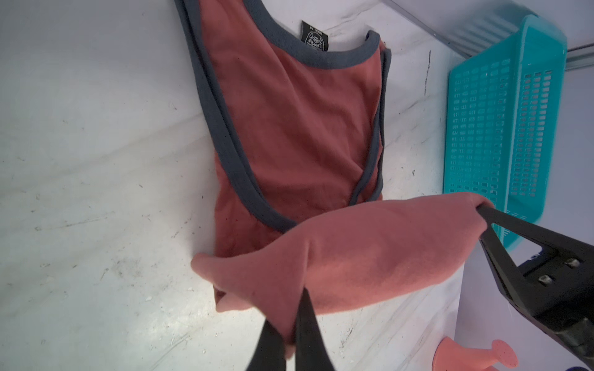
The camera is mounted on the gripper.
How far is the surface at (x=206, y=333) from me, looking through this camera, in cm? about 21.5cm
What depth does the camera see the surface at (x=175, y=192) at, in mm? about 187mm
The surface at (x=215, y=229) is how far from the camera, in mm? about 207mm
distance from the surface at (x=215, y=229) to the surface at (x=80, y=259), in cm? about 9.9cm
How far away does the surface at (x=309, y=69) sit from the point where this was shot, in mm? about 238mm
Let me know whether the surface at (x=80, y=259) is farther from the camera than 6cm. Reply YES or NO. YES
